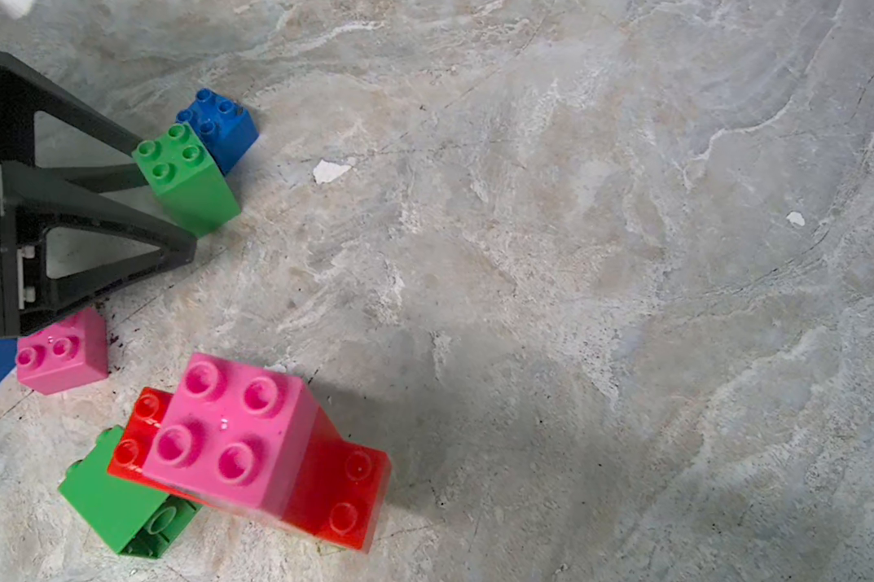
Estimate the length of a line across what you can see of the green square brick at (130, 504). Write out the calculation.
Physical span ≈ 4.9 cm
Opposite edges: (85, 457), (169, 545)
Span in pixels = √((169 - 85)² + (545 - 457)²) = 122 px
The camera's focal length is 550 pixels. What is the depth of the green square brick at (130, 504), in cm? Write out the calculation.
Distance from the camera = focal length × physical span / span in pixels = 550 × 4.9 / 122 = 22.1 cm
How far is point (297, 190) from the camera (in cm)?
30.8
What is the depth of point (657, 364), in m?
0.26
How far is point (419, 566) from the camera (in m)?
0.23
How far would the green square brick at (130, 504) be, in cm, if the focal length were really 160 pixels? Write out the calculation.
Distance from the camera = focal length × physical span / span in pixels = 160 × 4.9 / 122 = 6.4 cm
